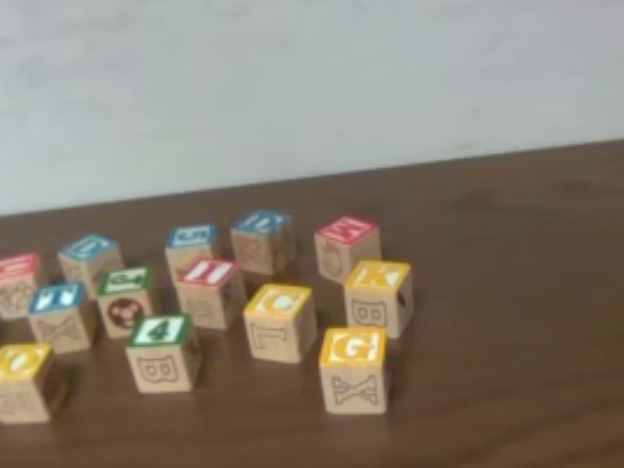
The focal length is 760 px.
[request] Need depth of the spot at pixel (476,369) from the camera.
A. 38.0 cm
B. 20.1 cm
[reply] A
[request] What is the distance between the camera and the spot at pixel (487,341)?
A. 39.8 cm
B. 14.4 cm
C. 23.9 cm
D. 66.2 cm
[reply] A
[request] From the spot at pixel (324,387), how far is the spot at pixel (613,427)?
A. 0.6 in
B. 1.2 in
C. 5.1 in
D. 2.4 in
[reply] C
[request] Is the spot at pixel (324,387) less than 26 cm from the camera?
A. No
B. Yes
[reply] A
